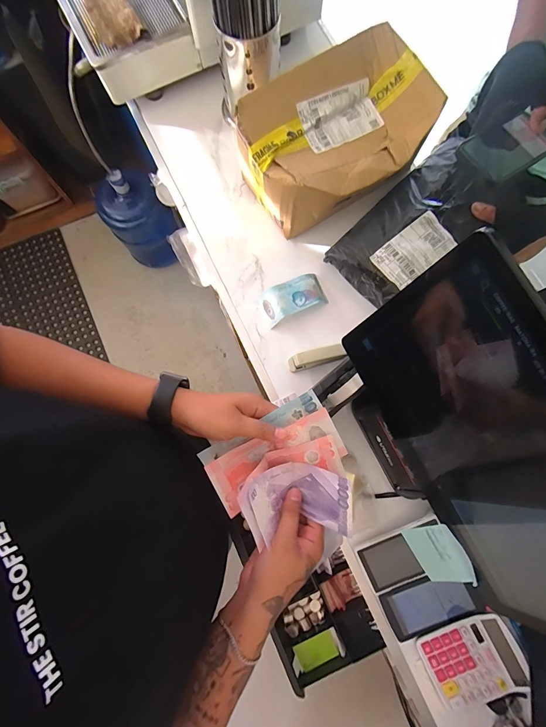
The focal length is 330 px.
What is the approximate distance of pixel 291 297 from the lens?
0.64 metres

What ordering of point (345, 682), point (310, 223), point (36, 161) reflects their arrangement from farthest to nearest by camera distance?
point (36, 161) → point (345, 682) → point (310, 223)

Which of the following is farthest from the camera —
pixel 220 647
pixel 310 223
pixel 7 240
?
pixel 7 240

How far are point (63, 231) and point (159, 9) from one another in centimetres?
111.0

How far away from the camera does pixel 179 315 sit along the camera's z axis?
1.49 meters

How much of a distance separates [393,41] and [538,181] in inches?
14.81

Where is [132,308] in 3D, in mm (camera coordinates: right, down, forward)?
(-645, -251, 1505)

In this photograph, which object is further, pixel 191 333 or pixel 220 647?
pixel 191 333

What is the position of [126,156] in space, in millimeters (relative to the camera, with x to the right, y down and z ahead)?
(-595, -843, 1339)

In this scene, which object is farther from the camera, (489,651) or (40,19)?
(40,19)

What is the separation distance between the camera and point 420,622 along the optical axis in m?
0.55

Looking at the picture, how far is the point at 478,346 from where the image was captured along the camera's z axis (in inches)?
19.25

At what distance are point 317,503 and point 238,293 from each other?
1.432 feet

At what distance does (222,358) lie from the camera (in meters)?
1.48

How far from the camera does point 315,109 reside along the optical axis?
1.870ft

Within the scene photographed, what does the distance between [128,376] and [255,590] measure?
10.41 inches

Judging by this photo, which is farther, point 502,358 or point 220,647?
point 502,358

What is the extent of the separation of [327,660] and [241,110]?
1.05 metres

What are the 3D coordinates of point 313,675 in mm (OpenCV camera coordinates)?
(81, 623, 656)

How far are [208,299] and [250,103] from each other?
38.11 inches

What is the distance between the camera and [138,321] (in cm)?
149.4

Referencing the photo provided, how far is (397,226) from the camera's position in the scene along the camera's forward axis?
0.61m

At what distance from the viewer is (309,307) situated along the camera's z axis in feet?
2.08
